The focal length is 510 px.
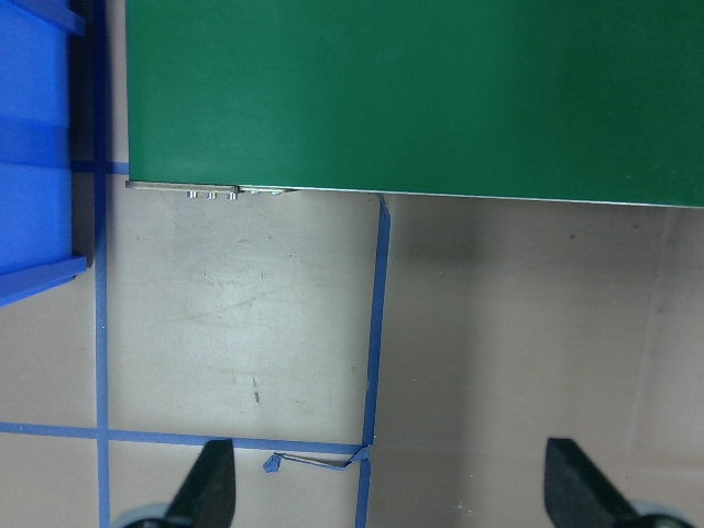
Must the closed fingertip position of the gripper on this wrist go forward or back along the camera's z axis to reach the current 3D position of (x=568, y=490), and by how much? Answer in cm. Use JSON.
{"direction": "back", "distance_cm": 3.1}

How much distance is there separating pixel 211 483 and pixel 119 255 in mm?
362

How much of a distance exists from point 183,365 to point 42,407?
0.135 metres

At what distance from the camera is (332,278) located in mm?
441

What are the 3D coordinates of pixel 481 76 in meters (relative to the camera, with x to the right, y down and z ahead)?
(0.086, -0.129, 0.346)

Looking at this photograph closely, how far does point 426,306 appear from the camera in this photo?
44.5 cm

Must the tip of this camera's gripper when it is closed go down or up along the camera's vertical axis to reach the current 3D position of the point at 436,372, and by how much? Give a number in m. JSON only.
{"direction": "down", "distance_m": 0.037}

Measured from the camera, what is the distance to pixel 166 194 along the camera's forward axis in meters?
0.429

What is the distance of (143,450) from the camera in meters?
0.465

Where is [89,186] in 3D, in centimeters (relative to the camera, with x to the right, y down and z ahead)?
(-22.2, -6.7, 42.7)

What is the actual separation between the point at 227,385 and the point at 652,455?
1.294 feet

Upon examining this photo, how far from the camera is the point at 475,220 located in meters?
0.433

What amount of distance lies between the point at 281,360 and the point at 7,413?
0.254m

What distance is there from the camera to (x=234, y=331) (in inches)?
17.64

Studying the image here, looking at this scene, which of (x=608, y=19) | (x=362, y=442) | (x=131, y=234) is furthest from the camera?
(x=362, y=442)

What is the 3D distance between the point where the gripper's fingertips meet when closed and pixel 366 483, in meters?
0.341

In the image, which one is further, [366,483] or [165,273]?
[366,483]

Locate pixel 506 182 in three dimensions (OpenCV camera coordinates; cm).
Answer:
(10.6, -5.9, 35.6)

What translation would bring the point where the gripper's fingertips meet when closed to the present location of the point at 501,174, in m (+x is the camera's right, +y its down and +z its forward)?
(0.089, -0.121, 0.195)

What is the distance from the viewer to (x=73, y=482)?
0.470 metres

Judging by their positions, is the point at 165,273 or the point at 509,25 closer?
the point at 509,25

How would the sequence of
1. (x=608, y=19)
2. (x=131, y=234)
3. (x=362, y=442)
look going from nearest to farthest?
(x=608, y=19) < (x=131, y=234) < (x=362, y=442)

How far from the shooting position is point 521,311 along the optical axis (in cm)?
44.6

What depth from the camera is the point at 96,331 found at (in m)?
0.447

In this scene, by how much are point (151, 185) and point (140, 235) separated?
9.3 centimetres

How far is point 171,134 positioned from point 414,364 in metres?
0.272

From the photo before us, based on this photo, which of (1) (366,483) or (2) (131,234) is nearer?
(2) (131,234)
